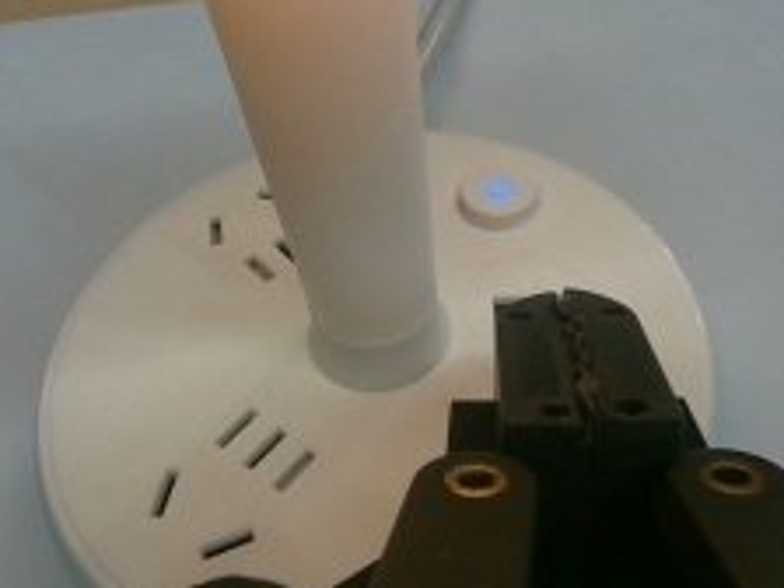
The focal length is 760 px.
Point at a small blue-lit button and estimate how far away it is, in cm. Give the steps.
Pixel: (498, 194)
Edge pixels: (460, 201), (537, 201)
Size in pixels = 537 - 460 = 77 px
Physical size ≈ 1.5 cm
Depth = focal length · physical size / size in pixels = 760 · 1.5 / 77 = 14.8 cm
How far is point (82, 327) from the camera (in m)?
0.134
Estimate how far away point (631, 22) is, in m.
0.245
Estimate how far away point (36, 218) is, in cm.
19.2
